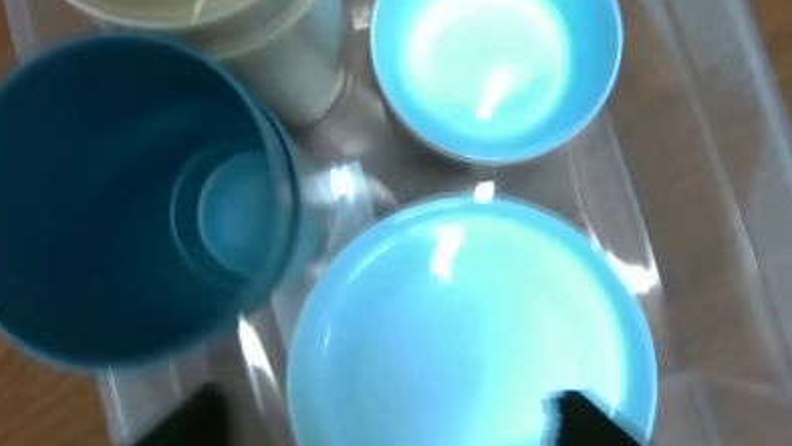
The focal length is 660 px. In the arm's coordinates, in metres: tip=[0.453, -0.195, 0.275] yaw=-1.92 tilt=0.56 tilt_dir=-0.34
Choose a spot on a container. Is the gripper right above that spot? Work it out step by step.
Container: pixel (680, 182)
Where the gripper would land: (397, 296)
Gap right in the image ≈ 0.162 m
Gap up in the image ≈ 0.064 m
Image right, in the arm's axes = (cos(yaw), sin(yaw)) = (cos(-1.92), sin(-1.92)) = (-0.342, -0.940)
Image up, in the arm's axes = (-sin(yaw), cos(yaw)) = (0.940, -0.342)
Move = gap right × image right + gap up × image up = 0.162 × (-0.342, -0.940) + 0.064 × (0.940, -0.342) = (0.005, -0.174) m
Goal = tip + move = (0.453, -0.195) + (0.005, -0.174) = (0.458, -0.369) m
Distance to move = √(0.005² + (-0.174)²) = 0.174 m
Lined up (within 0.02 m)? 0.174 ≥ 0.02, so no
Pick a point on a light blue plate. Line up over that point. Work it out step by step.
Light blue plate: pixel (472, 313)
Where the gripper would land: (397, 296)
Gap right in the image ≈ 0.041 m
Gap up in the image ≈ -0.010 m
Image right, in the arm's axes = (cos(yaw), sin(yaw)) = (cos(-1.92), sin(-1.92)) = (-0.342, -0.940)
Image up, in the arm's axes = (-sin(yaw), cos(yaw)) = (0.940, -0.342)
Move = gap right × image right + gap up × image up = 0.041 × (-0.342, -0.940) + (-0.010) × (0.940, -0.342) = (-0.023, -0.035) m
Goal = tip + move = (0.453, -0.195) + (-0.023, -0.035) = (0.430, -0.230) m
Distance to move = √((-0.023)² + (-0.035)²) = 0.042 m
Lined up already (within 0.02 m)? 0.042 ≥ 0.02, so no
